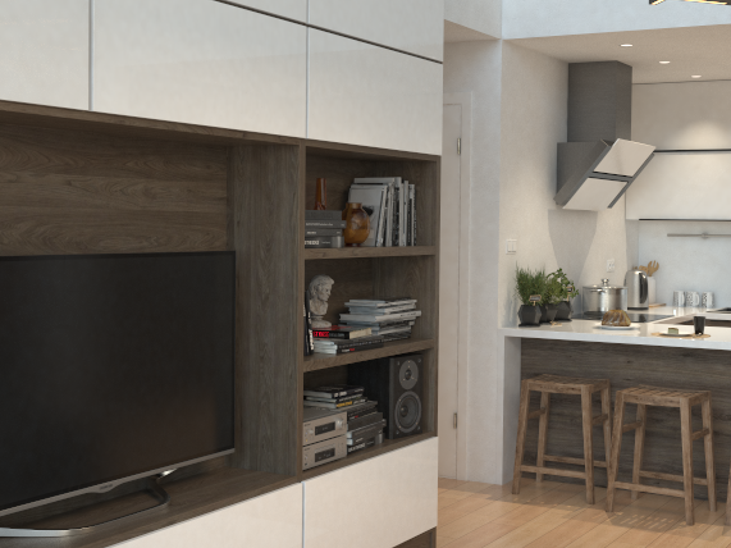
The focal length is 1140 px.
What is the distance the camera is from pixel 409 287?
486 cm

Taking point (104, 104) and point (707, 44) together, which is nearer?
point (104, 104)

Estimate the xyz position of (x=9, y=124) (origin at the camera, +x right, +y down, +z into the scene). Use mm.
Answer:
(-997, -420, 3269)

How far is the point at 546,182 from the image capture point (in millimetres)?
6613

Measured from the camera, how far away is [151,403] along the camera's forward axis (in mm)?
3601

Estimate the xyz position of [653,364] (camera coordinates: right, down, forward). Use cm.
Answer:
(151, 47, 588)

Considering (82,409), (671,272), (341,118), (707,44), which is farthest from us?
(671,272)

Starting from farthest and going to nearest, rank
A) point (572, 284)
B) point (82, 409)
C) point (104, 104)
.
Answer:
1. point (572, 284)
2. point (82, 409)
3. point (104, 104)

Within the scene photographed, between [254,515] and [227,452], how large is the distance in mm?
275

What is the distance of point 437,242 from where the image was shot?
4.79m

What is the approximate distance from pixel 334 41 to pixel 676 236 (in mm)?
4546

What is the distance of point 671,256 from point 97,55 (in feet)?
18.8

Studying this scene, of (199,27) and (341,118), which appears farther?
(341,118)

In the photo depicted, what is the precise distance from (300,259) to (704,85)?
453cm

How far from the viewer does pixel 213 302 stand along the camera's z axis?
3.83m

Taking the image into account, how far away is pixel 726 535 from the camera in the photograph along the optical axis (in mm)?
5096

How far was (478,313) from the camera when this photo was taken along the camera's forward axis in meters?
6.16

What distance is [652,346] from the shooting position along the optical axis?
588 centimetres

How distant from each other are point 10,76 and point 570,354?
3.94m

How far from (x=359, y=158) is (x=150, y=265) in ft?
4.32

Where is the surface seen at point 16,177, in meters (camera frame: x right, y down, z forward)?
(-0.99, -0.27, 3.29)

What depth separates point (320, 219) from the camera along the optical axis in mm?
4137

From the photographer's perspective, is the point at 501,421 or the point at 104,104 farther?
the point at 501,421
